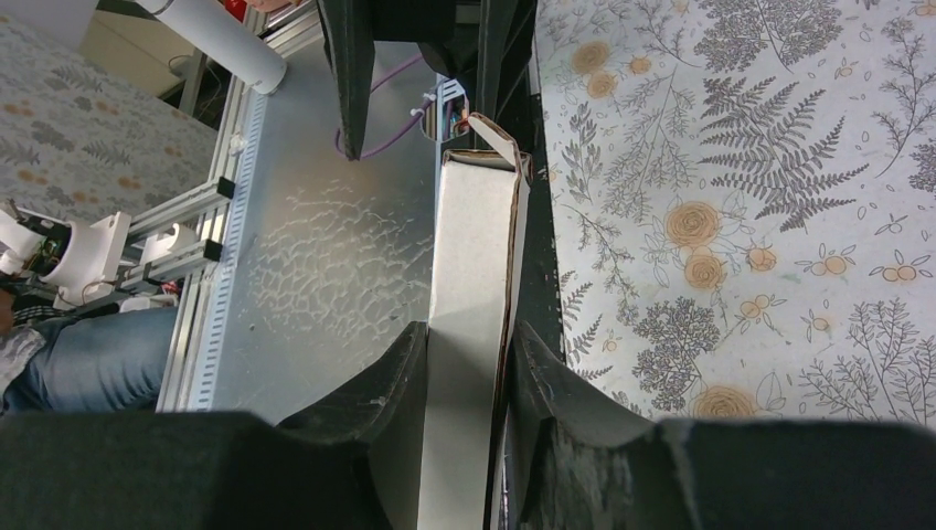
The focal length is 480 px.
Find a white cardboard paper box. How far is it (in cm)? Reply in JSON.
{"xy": [482, 187], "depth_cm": 14.3}
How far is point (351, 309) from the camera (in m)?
0.536
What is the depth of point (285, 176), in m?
0.688
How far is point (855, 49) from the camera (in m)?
0.363
